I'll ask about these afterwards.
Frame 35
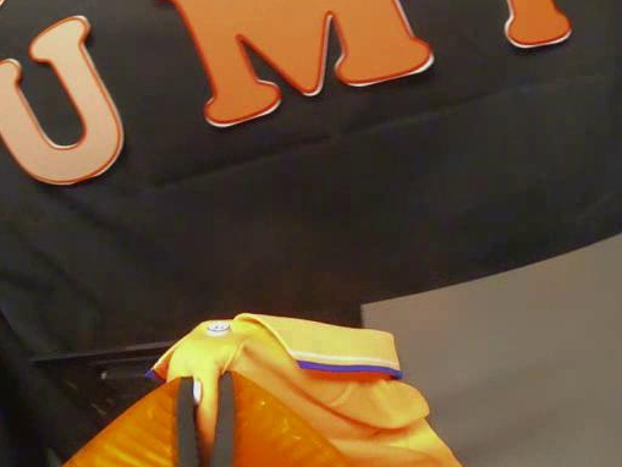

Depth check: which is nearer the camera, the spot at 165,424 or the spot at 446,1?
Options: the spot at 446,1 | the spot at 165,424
the spot at 165,424
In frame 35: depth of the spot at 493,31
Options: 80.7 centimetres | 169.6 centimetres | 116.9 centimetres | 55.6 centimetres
55.6 centimetres
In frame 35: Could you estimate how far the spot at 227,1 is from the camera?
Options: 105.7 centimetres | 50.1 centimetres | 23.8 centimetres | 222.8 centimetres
50.1 centimetres
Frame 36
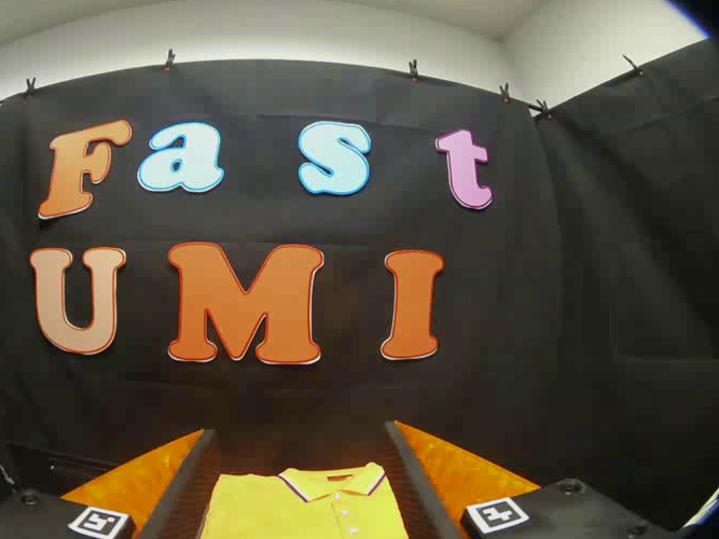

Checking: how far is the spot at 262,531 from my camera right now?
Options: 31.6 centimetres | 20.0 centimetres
31.6 centimetres
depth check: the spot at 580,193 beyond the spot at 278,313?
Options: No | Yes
Yes
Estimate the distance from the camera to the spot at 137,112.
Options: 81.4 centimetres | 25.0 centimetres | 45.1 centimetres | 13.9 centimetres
81.4 centimetres
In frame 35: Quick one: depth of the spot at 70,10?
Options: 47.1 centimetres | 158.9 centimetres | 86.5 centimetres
47.1 centimetres
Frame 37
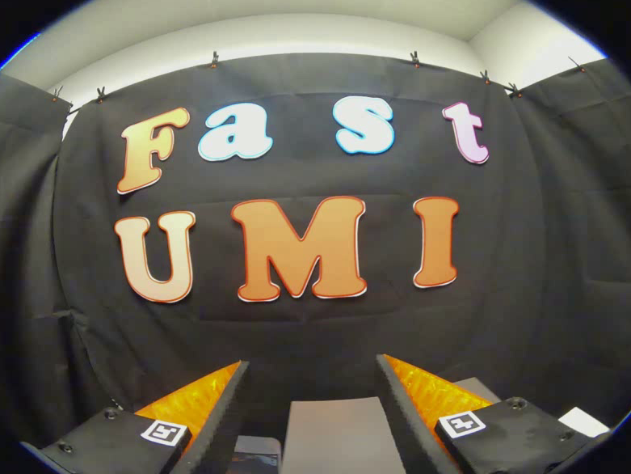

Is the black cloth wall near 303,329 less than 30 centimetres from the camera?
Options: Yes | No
No
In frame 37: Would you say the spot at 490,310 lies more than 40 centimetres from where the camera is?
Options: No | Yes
Yes
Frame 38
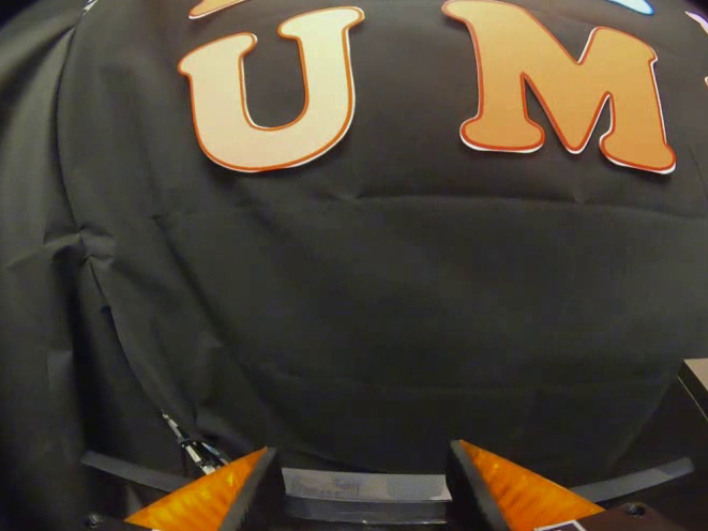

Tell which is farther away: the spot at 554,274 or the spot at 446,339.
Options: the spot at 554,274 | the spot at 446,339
the spot at 446,339
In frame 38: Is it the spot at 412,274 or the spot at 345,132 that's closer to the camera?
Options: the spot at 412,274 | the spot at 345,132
the spot at 345,132
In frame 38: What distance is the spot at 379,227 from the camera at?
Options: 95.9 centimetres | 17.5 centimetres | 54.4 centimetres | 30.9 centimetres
54.4 centimetres
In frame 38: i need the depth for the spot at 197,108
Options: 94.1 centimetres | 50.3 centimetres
50.3 centimetres
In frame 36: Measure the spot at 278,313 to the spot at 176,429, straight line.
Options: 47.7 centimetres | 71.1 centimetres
47.7 centimetres
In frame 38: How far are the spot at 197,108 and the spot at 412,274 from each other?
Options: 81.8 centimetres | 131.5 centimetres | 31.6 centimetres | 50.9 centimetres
50.9 centimetres
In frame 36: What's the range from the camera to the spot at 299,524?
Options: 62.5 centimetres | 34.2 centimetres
34.2 centimetres
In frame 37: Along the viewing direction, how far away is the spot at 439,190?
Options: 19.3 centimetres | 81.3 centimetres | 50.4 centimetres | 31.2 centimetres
81.3 centimetres
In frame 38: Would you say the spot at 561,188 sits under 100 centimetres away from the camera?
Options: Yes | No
Yes
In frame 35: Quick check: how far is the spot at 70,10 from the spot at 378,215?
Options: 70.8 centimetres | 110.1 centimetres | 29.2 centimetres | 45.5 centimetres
70.8 centimetres
